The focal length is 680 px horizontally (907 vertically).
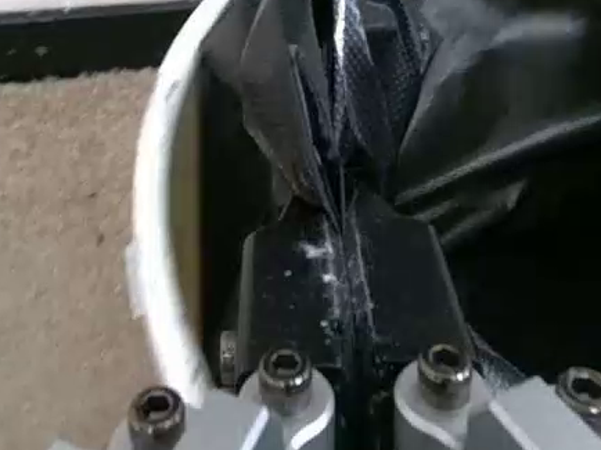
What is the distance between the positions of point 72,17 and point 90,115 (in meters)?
0.06

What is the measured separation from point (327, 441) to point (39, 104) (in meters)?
0.52

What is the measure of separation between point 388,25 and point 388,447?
78 mm

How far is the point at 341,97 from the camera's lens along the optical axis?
149 millimetres

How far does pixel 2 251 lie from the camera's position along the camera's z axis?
1.593 feet

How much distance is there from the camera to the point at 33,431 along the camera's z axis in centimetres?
42.8

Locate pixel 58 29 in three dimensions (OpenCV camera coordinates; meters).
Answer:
(-0.203, -0.122, 0.549)

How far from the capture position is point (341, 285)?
0.13 metres

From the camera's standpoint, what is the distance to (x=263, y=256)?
13.2 centimetres

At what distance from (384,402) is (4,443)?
1.232ft

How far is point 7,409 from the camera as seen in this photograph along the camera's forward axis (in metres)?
0.43

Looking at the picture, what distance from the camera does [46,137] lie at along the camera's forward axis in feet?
1.78

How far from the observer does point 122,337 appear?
1.543 feet

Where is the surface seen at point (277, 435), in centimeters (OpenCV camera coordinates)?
(-0.3, 2.2, 9.7)

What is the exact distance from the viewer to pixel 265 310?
0.398 ft

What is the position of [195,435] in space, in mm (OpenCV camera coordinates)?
(-14, 21, 91)

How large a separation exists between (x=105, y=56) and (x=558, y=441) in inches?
21.62
